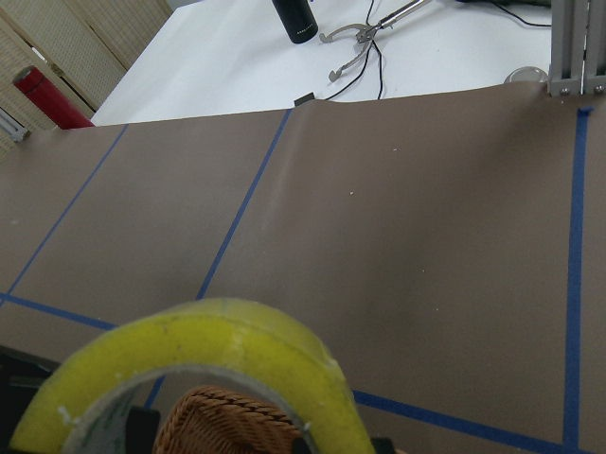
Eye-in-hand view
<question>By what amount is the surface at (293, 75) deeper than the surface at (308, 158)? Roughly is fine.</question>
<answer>34 cm</answer>
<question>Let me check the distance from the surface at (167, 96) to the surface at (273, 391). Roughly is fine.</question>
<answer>114 cm</answer>
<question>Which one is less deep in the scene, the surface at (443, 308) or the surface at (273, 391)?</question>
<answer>the surface at (273, 391)</answer>
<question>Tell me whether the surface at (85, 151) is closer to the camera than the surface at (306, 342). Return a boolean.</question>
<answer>false</answer>
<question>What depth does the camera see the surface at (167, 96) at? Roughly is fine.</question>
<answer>114 cm</answer>
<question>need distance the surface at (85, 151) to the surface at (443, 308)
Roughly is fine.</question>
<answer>81 cm</answer>
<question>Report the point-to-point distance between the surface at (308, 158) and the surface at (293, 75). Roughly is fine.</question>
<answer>41 cm</answer>
